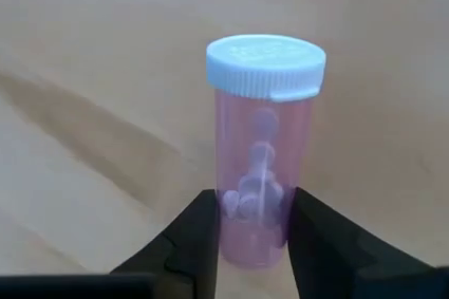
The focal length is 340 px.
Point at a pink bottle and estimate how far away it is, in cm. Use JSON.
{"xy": [264, 68], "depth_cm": 7.4}
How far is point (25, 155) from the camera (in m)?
0.16
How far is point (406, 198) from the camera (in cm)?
10.8
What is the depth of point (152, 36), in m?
0.12
